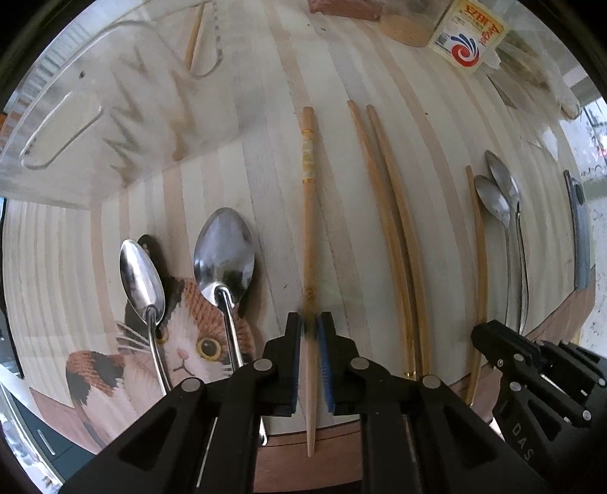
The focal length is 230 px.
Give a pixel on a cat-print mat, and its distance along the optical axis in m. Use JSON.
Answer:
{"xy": [182, 342], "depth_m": 0.125}

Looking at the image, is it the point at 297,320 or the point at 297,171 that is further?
the point at 297,171

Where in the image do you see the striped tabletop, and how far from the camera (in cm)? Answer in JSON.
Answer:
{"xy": [265, 114], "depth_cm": 13.1}

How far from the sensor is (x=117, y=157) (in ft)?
0.36

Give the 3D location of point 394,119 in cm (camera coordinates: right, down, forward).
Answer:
(6.2, -9.6, 13.3)

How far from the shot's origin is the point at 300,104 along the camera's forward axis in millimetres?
131

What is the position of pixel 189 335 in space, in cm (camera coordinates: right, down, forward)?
(-7.2, 4.8, 12.5)

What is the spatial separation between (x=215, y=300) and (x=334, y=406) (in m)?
0.08

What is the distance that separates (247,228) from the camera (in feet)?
0.42

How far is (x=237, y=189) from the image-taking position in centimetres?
12.9

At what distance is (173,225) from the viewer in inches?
5.01

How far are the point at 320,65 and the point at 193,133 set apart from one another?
10.8 centimetres

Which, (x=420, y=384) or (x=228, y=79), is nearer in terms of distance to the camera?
(x=420, y=384)

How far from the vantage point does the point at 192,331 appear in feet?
0.41

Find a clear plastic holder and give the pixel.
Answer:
(95,114)

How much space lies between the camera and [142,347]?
12.4 centimetres

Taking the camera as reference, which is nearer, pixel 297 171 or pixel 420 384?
pixel 420 384

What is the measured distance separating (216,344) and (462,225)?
0.18 meters

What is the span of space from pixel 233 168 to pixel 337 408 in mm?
133

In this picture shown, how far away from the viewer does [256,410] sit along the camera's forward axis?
0.06 m

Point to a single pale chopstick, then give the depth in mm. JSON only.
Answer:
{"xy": [309, 212], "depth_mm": 128}
